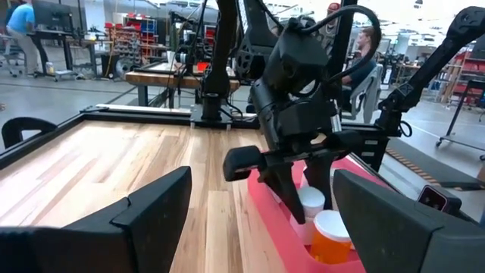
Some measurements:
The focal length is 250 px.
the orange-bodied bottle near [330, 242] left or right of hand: Right
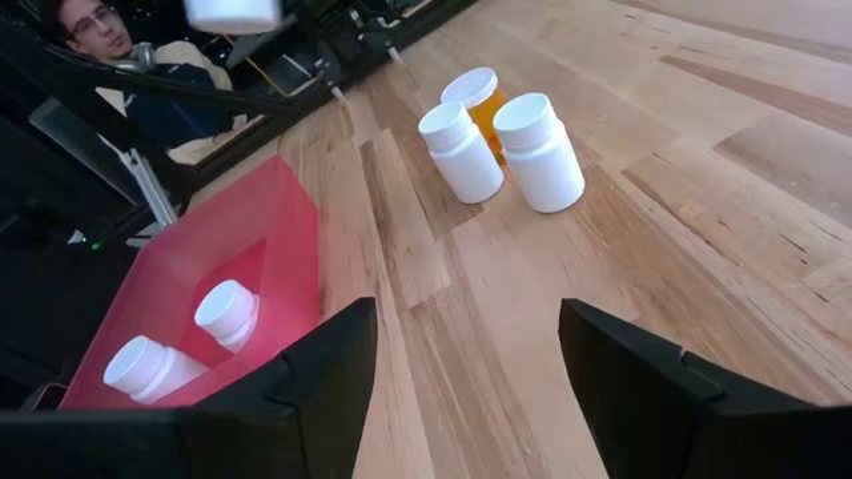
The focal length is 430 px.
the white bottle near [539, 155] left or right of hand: Right
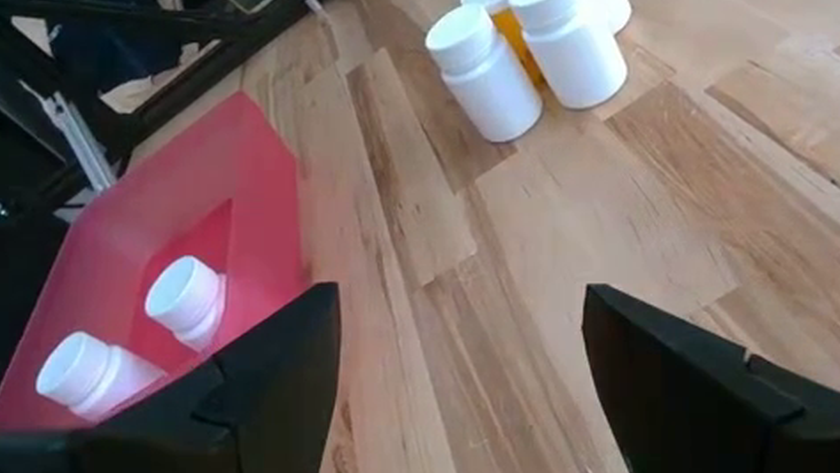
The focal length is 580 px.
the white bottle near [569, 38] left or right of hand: Right
